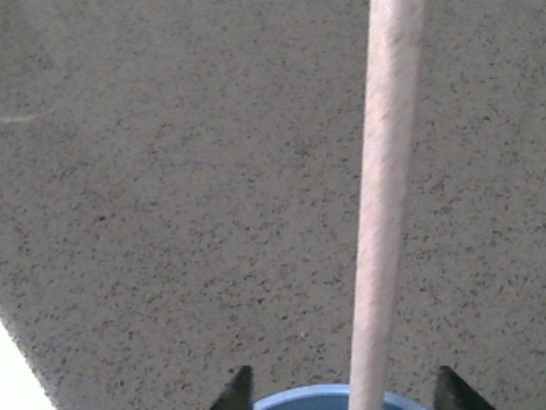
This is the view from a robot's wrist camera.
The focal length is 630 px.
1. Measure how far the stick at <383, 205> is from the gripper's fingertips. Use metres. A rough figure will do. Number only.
0.04
